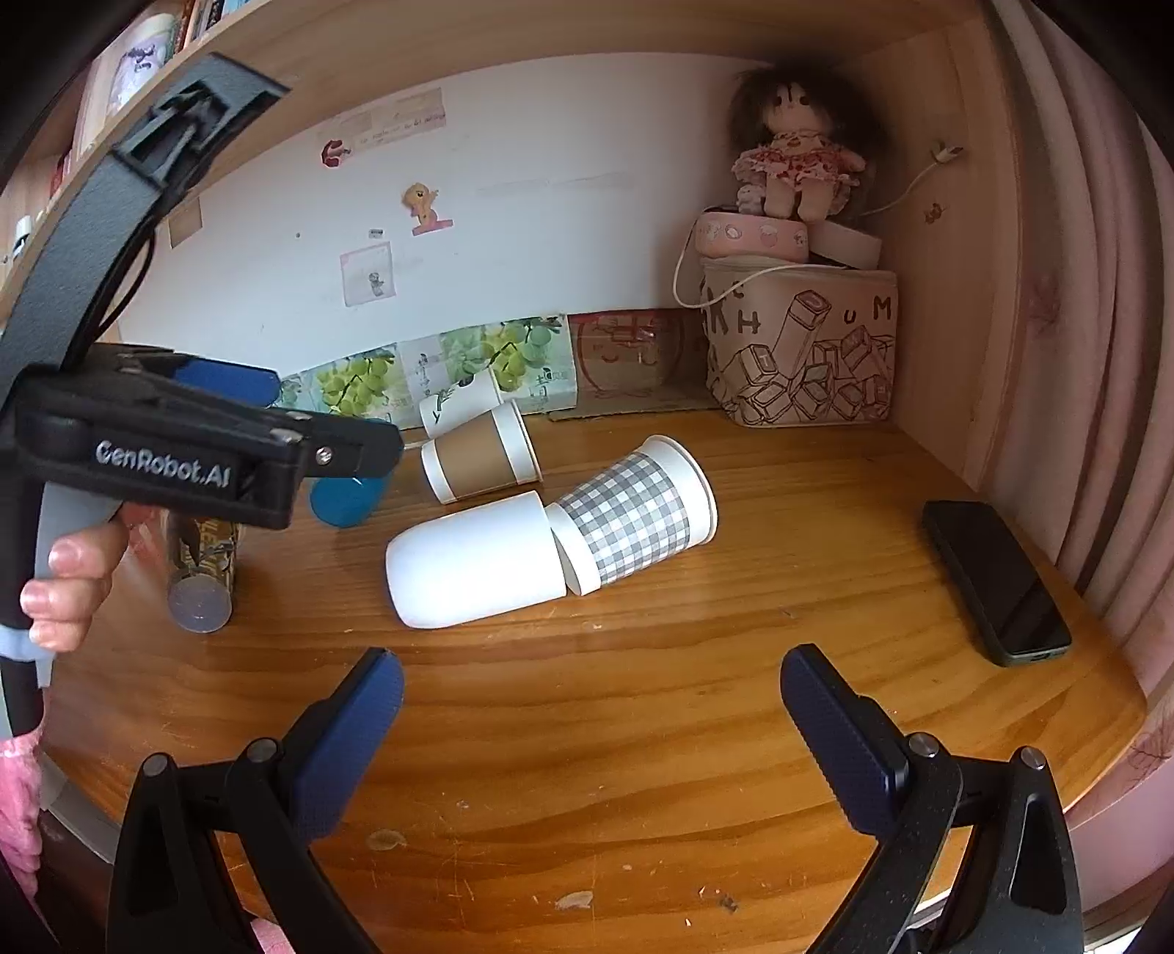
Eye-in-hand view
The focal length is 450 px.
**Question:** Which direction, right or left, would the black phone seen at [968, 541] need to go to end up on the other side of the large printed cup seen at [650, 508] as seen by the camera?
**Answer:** left

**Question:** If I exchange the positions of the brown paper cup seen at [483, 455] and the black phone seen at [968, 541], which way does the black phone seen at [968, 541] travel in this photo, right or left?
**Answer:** left

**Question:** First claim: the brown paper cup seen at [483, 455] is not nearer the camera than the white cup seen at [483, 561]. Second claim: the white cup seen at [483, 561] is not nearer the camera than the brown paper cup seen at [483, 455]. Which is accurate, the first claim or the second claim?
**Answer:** the first claim

